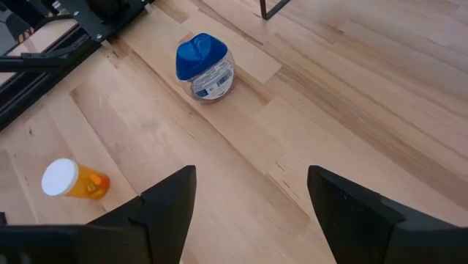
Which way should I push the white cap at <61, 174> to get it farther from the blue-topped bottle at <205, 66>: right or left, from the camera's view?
left
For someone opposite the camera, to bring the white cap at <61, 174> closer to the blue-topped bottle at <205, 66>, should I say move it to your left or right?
left
